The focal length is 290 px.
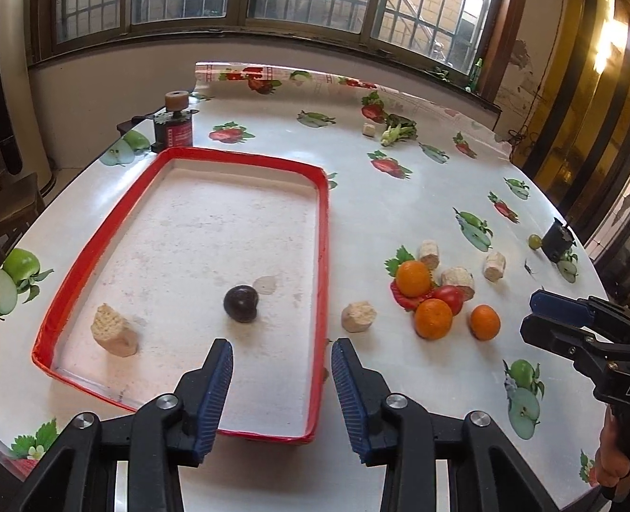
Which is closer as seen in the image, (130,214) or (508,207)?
(130,214)

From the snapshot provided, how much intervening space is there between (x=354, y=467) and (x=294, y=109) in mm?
619

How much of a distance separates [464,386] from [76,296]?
1.129ft

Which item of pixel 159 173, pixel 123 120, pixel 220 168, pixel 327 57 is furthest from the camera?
pixel 123 120

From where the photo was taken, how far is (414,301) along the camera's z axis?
0.272 meters

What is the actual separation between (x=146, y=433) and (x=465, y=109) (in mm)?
1646

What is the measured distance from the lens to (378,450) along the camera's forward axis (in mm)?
63

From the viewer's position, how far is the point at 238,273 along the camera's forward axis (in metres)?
0.247

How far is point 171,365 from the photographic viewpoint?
0.580ft

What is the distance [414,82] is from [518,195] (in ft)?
2.947

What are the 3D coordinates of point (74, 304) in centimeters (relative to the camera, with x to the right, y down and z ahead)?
(-19.3, 3.7, 17.3)

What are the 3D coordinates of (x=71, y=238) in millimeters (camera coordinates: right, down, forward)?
(-251, -23, 224)

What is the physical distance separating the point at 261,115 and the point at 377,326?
45.9 centimetres

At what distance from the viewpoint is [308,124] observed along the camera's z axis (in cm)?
52.0

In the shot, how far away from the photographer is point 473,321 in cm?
25.4

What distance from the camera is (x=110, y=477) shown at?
0.047 metres

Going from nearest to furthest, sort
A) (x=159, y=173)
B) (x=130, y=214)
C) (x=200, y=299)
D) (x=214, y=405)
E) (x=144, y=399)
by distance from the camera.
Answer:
1. (x=214, y=405)
2. (x=144, y=399)
3. (x=200, y=299)
4. (x=130, y=214)
5. (x=159, y=173)

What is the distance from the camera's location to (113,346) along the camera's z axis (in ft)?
0.508

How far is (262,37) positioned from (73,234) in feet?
4.191

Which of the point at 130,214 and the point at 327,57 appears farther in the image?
the point at 327,57

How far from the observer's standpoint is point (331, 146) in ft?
1.538

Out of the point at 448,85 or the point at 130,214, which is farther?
the point at 448,85

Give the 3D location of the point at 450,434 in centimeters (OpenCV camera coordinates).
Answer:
(4.1, 5.1, 6.7)
